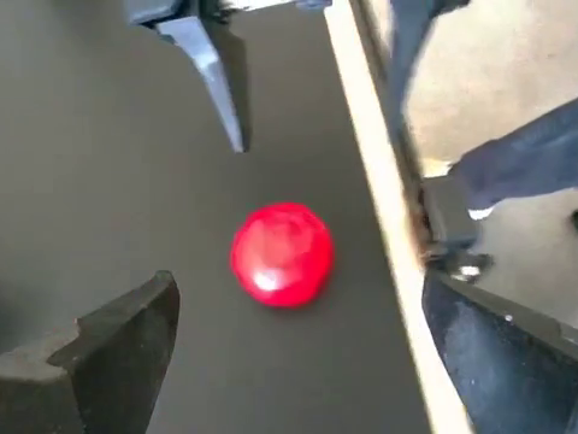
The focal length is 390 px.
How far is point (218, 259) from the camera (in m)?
0.30
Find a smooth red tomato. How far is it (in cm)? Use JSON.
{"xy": [282, 254], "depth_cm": 23.0}
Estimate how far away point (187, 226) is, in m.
0.32
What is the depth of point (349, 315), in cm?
27.3
